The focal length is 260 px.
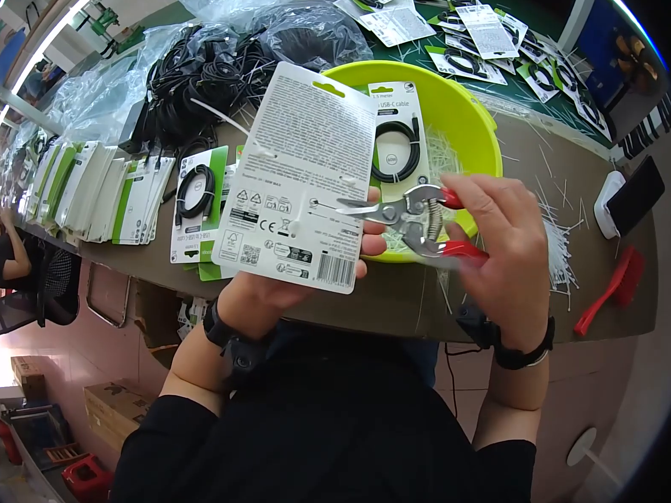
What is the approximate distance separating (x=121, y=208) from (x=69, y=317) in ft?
3.22

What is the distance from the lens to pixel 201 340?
239mm

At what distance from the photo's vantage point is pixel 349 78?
30.6 cm

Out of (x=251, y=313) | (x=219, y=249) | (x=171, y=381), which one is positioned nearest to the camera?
(x=219, y=249)

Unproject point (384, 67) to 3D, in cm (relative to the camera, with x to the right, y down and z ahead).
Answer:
(7.6, -25.3, 29.2)

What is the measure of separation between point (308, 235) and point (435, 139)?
289mm

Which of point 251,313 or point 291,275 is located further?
point 251,313

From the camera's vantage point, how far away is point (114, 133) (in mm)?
368

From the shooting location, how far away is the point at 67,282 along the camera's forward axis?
28.80 inches

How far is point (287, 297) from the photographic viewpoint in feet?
0.70

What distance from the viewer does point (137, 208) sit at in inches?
15.62

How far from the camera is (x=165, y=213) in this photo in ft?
1.32

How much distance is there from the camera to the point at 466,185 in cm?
16.2

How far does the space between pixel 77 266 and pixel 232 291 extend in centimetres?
125.7

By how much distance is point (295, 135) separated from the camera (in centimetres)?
18.3

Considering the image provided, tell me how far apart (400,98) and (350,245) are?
252 millimetres

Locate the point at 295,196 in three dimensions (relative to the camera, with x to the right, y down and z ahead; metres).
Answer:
(-0.028, -0.038, 0.179)

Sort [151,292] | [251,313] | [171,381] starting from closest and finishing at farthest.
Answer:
[251,313], [171,381], [151,292]

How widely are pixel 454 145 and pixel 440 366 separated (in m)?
0.44

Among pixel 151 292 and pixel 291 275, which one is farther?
pixel 151 292

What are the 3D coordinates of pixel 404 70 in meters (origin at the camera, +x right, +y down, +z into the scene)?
(0.105, -0.250, 0.292)

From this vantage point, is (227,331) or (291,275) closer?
(291,275)

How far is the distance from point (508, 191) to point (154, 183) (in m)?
0.54
